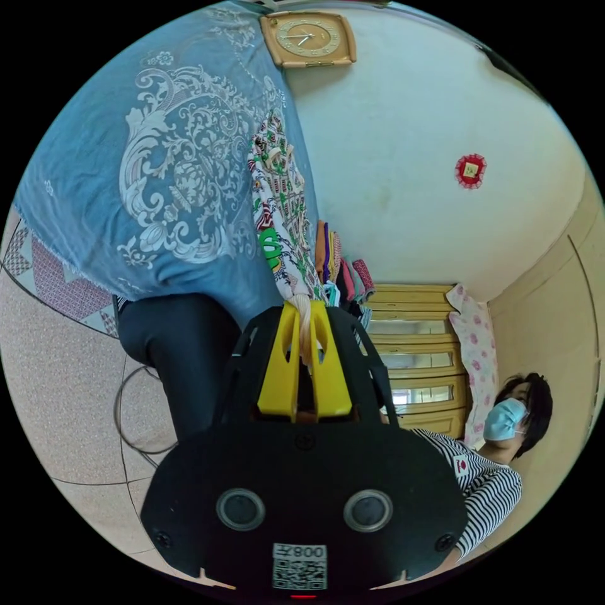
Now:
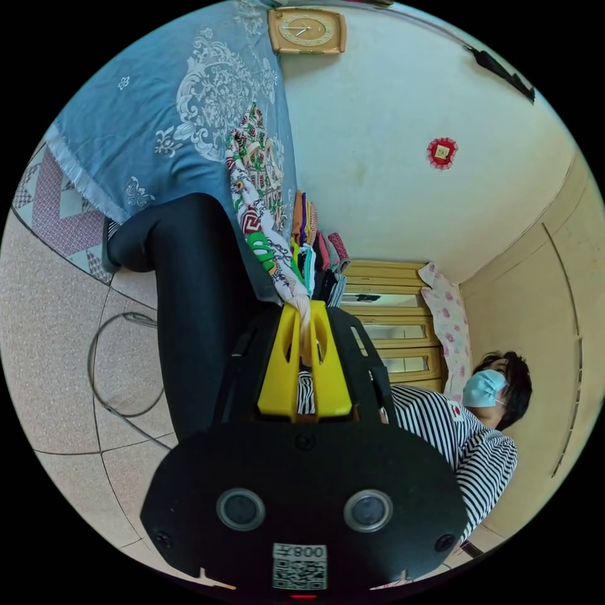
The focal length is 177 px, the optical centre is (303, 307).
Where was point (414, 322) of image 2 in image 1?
[441, 350]
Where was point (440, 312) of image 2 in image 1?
[467, 338]
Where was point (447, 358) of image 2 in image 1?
[472, 388]
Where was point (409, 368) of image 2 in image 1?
[435, 398]
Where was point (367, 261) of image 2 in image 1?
[393, 286]
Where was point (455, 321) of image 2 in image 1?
[482, 346]
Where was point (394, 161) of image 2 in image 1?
[420, 183]
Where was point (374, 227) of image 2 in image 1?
[400, 252]
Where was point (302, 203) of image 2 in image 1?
[325, 234]
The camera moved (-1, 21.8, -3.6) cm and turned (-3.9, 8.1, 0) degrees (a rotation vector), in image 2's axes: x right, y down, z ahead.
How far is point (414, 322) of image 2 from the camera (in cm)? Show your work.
Same point in image 1: (441, 350)
Lens distortion: too large to triangulate
Depth by eye ~ 223.4 cm
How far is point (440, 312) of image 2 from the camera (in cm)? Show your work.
Same point in image 1: (467, 338)
Lens distortion: too large to triangulate
Depth by eye ~ 213.7 cm
